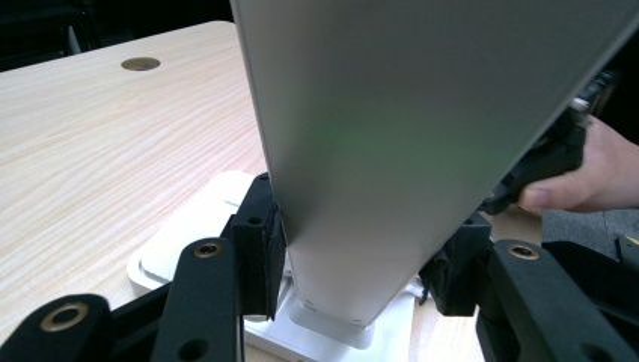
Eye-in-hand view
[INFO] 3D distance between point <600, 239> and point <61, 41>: 237.2 cm
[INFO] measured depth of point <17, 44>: 137.7 cm
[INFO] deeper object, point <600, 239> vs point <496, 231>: point <600, 239>
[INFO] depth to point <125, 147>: 30.5 cm
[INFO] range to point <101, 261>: 21.1 cm
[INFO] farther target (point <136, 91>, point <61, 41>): point <61, 41>
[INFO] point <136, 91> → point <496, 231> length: 41.3 cm
